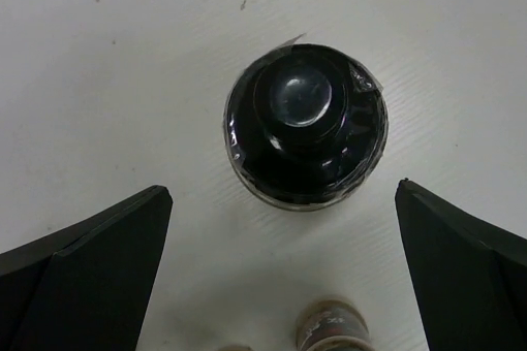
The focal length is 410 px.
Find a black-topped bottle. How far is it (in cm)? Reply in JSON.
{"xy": [306, 116], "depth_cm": 12.4}
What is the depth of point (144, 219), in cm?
12.5
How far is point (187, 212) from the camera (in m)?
0.243
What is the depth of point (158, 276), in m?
0.237
